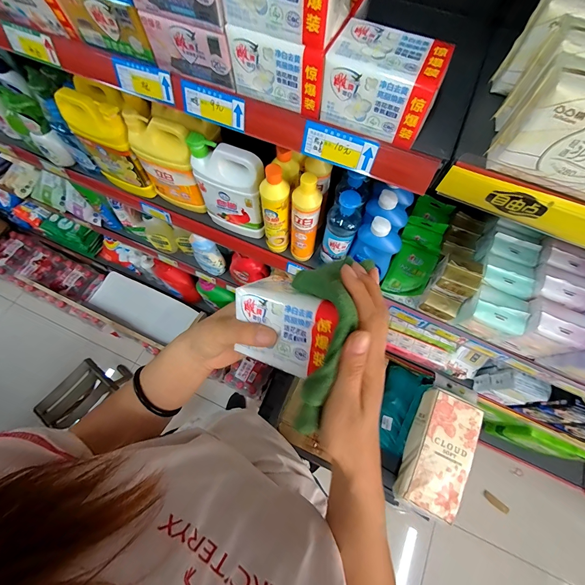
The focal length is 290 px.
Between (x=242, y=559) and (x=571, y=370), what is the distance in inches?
24.91

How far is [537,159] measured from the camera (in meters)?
0.269

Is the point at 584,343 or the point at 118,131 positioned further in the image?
the point at 118,131

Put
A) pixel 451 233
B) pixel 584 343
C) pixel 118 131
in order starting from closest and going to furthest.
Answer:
pixel 584 343 → pixel 118 131 → pixel 451 233

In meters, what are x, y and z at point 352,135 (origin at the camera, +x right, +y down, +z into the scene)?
(0.067, -0.177, 0.325)

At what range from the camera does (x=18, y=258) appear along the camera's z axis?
1378mm

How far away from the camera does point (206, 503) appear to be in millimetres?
254

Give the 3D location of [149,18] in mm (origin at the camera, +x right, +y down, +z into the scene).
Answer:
(-152, -291, 307)

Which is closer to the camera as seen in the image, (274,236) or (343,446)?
(343,446)

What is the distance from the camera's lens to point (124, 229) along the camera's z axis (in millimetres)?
1054

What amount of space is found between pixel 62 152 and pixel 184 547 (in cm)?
86.6

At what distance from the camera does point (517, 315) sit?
521 millimetres

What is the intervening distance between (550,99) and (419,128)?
3.97 inches

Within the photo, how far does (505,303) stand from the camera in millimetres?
529

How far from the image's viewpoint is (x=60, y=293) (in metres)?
1.320

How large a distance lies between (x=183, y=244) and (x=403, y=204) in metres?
0.743

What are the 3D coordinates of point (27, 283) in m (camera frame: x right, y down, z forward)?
(-1.179, -0.041, 1.282)

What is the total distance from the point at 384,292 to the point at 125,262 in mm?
1277

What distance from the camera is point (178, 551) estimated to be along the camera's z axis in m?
0.207

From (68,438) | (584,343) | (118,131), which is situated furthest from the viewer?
(118,131)

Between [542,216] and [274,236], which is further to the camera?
[274,236]

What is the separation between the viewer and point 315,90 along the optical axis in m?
0.301

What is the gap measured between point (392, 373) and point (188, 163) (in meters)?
0.856
